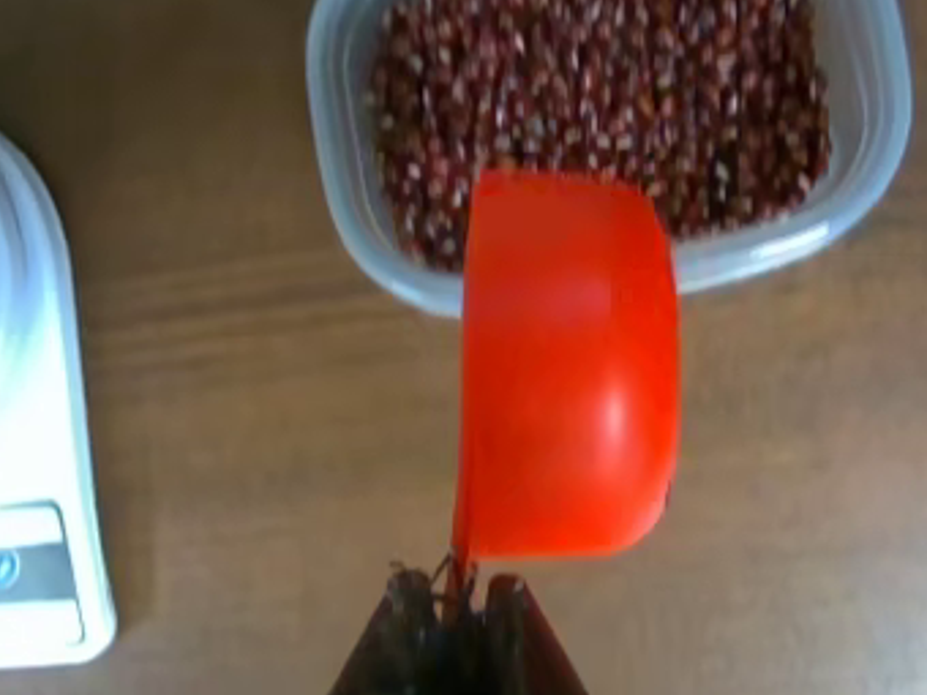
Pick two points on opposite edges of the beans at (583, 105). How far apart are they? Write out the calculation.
Physical span ≈ 13.7 cm
Endpoints: (373, 151), (818, 54)
Span in pixels = sqrt((818 - 373)^2 + (151 - 54)^2) = 455 px
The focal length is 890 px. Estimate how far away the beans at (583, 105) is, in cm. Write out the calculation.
Distance from the camera = focal length * physical span / span in pixels = 890 * 13.7 / 455 = 26.8 cm
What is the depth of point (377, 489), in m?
0.32
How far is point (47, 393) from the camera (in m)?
0.33
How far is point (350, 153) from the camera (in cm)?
25.7
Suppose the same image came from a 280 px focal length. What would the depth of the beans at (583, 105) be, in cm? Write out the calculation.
Distance from the camera = focal length * physical span / span in pixels = 280 * 13.7 / 455 = 8.4 cm
